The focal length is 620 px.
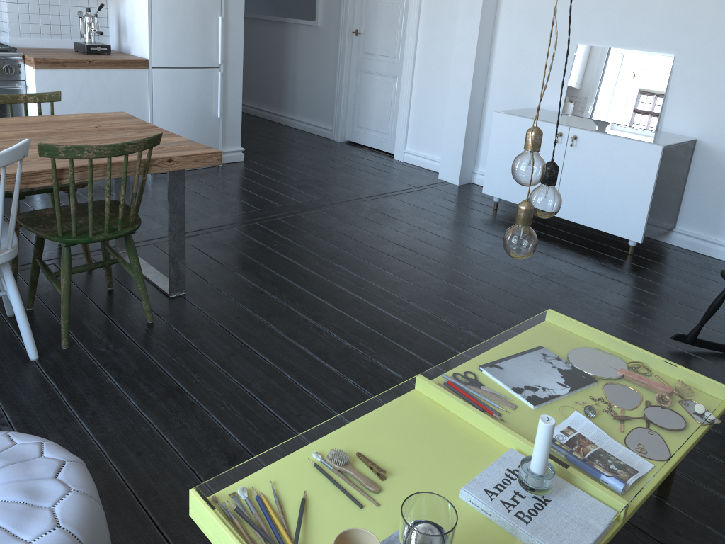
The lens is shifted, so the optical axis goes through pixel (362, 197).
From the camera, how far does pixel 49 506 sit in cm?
125

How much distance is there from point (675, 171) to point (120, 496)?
9082 millimetres

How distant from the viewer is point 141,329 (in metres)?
2.62

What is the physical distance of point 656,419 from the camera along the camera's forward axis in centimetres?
908

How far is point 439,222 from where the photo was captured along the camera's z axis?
4.30m

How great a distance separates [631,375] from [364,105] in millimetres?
5781

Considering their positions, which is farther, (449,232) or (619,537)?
(449,232)

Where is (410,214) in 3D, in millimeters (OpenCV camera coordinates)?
(343, 118, 4415)

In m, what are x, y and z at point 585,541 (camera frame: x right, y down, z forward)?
(3.33, 5.12, 9.30)

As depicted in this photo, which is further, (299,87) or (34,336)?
(299,87)

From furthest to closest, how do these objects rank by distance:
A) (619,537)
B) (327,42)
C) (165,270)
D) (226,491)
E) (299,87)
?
1. (226,491)
2. (299,87)
3. (327,42)
4. (165,270)
5. (619,537)

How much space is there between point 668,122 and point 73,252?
3.75 meters

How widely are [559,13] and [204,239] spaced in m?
3.02

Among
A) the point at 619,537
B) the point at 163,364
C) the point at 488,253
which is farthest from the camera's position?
the point at 488,253

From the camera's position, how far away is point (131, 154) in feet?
8.36

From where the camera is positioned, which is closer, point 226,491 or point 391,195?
point 391,195

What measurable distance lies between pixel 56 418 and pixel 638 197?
330cm

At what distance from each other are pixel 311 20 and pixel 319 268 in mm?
3958

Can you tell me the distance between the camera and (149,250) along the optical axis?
3422 millimetres

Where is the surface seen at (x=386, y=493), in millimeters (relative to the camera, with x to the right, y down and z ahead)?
(362, 4375, 9228)

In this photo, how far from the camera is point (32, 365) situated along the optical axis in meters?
2.31

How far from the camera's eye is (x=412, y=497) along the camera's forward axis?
1105 millimetres

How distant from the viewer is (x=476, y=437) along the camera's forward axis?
923 centimetres
